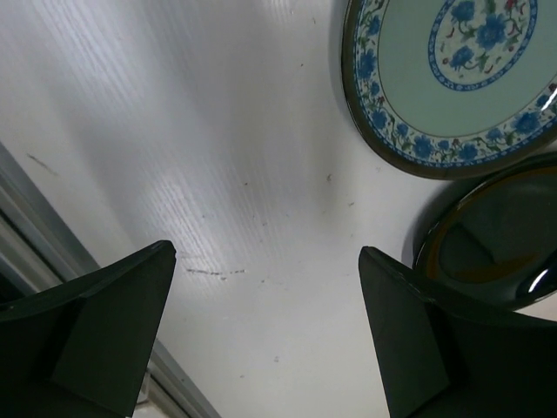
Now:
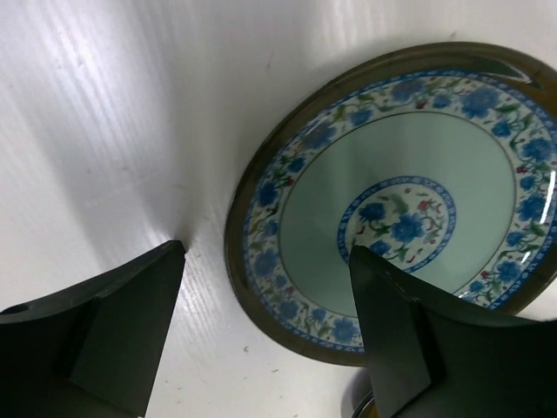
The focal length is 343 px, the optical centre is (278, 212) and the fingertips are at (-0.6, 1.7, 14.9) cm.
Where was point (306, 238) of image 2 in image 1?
[402, 41]
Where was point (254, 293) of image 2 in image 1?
[356, 93]
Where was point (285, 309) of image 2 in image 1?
[377, 118]
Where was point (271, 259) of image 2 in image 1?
[370, 62]
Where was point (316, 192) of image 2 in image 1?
out of view
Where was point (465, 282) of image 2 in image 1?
[533, 97]
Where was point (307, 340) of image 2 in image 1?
[393, 151]
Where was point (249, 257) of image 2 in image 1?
[356, 52]
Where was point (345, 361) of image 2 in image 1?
[424, 174]
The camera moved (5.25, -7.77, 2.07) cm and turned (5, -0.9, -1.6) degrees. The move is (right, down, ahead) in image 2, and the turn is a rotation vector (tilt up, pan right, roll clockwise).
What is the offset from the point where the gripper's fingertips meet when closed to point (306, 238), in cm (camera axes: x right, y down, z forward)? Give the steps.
Same point in image 1: (402, 41)
Lens distortion: small
With the camera's turn undone = (402, 41) rotated by (-5, 0.9, 1.6) degrees = (407, 79)
Parallax in y = 79 - 238 = -159 px
Pixels from centre = 79 - 212 = -133 px
Depth = (focal length * move down - pixels from centre * move ahead) / parallax = (343 * (-7.77) - (-133) * 2.07) / (-159) = (-2665.11 - (-275.31)) / (-159) = -2389.8 / (-159) = 15.0 cm
Right of the camera = (x - centre x) * depth / focal length = (306 - 278) * 15.0 / 343 = 1.2 cm
Down from the camera = (y - centre y) * depth / focal length = (238 - 212) * 15.0 / 343 = 1.1 cm
From the fingertips = (right, down, depth) - fingertips = (1.2, 1.1, 15.0) - (-0.6, 1.7, 14.9) = (1.8, -0.6, 0.1) cm
Is that point where the fingertips would close? maybe
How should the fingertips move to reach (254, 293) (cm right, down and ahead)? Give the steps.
Same point in image 1: (356, 93)
Lens distortion: small
With the camera's turn undone = (356, 93) rotated by (-5, 0.9, 1.6) degrees = (362, 127)
Parallax in y = 127 - 293 = -166 px
Pixels from centre = 127 - 212 = -85 px
Depth = (focal length * move down - pixels from centre * move ahead) / parallax = (343 * (-7.77) - (-85) * 2.07) / (-166) = (-2665.11 - (-175.95)) / (-166) = -2489.16 / (-166) = 15.0 cm
Right of the camera = (x - centre x) * depth / focal length = (254 - 278) * 15.0 / 343 = -1.0 cm
Down from the camera = (y - centre y) * depth / focal length = (293 - 212) * 15.0 / 343 = 3.5 cm
From the fingertips = (right, down, depth) - fingertips = (-1.0, 3.5, 15.0) - (-0.6, 1.7, 14.9) = (-0.4, 1.8, 0.1) cm
Is that point where the fingertips would close? maybe
